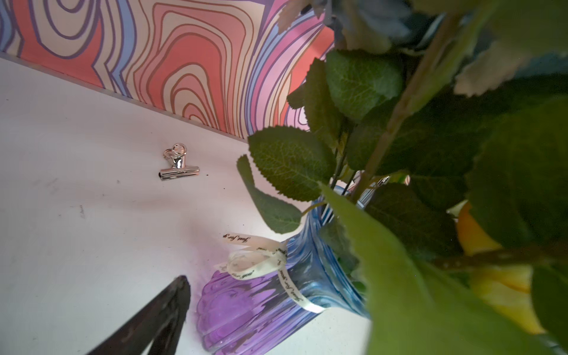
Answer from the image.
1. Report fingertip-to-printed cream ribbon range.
Roughly 64 mm
